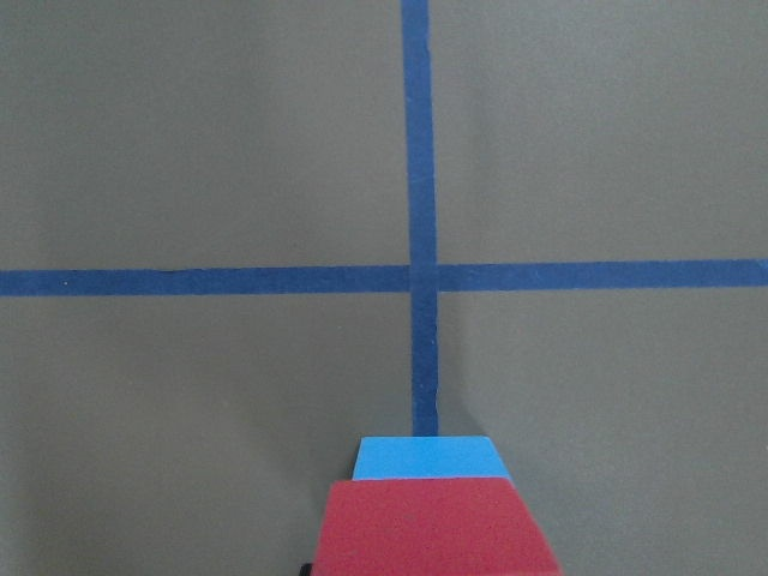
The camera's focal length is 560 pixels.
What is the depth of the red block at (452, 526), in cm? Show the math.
True size ≈ 5.2 cm
Edge pixels: (322, 526), (537, 526)
Apparent size = 537 - 322 = 215 px
Distance = focal length × true size / apparent size = 560 × 5.2 / 215 = 13.5 cm
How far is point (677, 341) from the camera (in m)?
0.205
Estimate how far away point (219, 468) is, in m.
0.216
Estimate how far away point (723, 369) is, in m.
0.205
